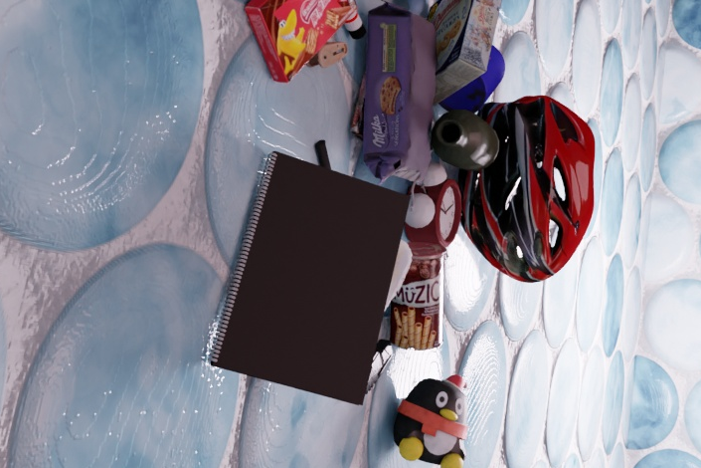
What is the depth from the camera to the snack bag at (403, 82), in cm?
105.5
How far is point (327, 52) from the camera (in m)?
0.945
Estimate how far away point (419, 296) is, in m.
1.111
